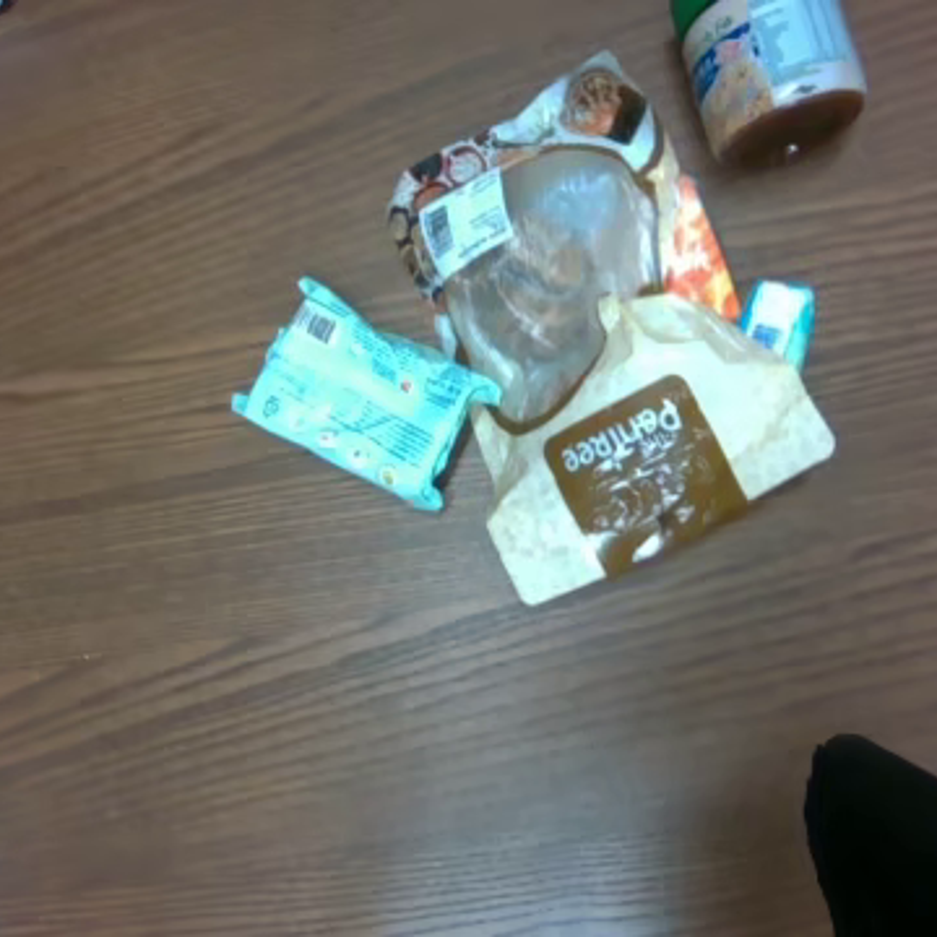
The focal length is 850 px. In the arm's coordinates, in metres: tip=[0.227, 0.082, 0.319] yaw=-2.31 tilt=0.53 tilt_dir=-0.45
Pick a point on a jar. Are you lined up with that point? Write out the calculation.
Jar: pixel (774, 68)
Where the gripper would land: (515, 588)
Gap right in the picture ≈ 0.111 m
Gap up in the picture ≈ 0.220 m
Picture right, in the arm's axes = (cos(yaw), sin(yaw)) = (cos(-2.31), sin(-2.31)) = (-0.674, -0.739)
Picture up, in the arm's axes = (-sin(yaw), cos(yaw)) = (0.739, -0.674)
Move = gap right × picture right + gap up × picture up = 0.111 × (-0.674, -0.739) + 0.220 × (0.739, -0.674) = (0.088, -0.230) m
Goal = tip + move = (0.227, 0.082) + (0.088, -0.230) = (0.315, -0.148) m
Length of the move = √(0.088² + (-0.230)²) = 0.246 m
Lined up (within 0.02 m)? 0.246 ≥ 0.02, so no
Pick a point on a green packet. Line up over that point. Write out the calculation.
Green packet: pixel (365, 394)
Where the gripper would land: (515, 588)
Gap right in the picture ≈ -0.073 m
Gap up in the picture ≈ 0.095 m
Picture right, in the arm's axes = (cos(yaw), sin(yaw)) = (cos(-2.31), sin(-2.31)) = (-0.674, -0.739)
Picture up, in the arm's axes = (-sin(yaw), cos(yaw)) = (0.739, -0.674)
Move = gap right × picture right + gap up × picture up = -0.073 × (-0.674, -0.739) + 0.095 × (0.739, -0.674) = (0.119, -0.010) m
Goal = tip + move = (0.227, 0.082) + (0.119, -0.010) = (0.346, 0.072) m
Length of the move = √(0.119² + (-0.010)²) = 0.119 m
Lined up to begin with (within 0.02 m)? 0.119 ≥ 0.02, so no
